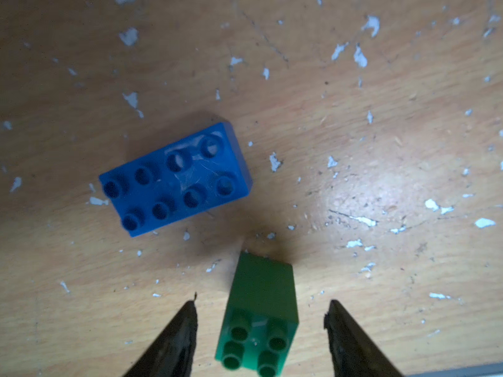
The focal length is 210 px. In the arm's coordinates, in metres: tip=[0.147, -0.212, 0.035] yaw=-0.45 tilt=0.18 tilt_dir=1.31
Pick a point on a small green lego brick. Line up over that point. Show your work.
Small green lego brick: pixel (260, 313)
Spot straight below the gripper: (255, 309)
Offset right in the image: about 0.002 m
Offset up in the image: about 0.004 m
Image right, in the arm's axes = (cos(yaw), sin(yaw)) = (cos(-0.45), sin(-0.45)) = (0.900, -0.435)
Image up, in the arm's axes = (-sin(yaw), cos(yaw)) = (0.435, 0.900)
Move = offset right * image right + offset up * image up = 0.002 * (0.900, -0.435) + 0.004 * (0.435, 0.900) = (0.004, 0.003) m
Goal = tip + move = (0.147, -0.212) + (0.004, 0.003) = (0.151, -0.209) m
Length of the move = sqrt(0.004^2 + 0.003^2) = 0.005 m
Lined up before the move (within 0.02 m)? 0.005 < 0.02, so yes
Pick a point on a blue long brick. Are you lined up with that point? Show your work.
Blue long brick: pixel (174, 177)
Spot straight below the gripper: (255, 309)
Offset right in the image: about -0.036 m
Offset up in the image: about 0.055 m
Image right, in the arm's axes = (cos(yaw), sin(yaw)) = (cos(-0.45), sin(-0.45)) = (0.900, -0.435)
Image up, in the arm's axes = (-sin(yaw), cos(yaw)) = (0.435, 0.900)
Move = offset right * image right + offset up * image up = -0.036 * (0.900, -0.435) + 0.055 * (0.435, 0.900) = (-0.008, 0.065) m
Goal = tip + move = (0.147, -0.212) + (-0.008, 0.065) = (0.139, -0.147) m
Length of the move = sqrt((-0.008)^2 + 0.065^2) = 0.065 m
Lined up (within 0.02 m)? 0.065 >= 0.02, so no
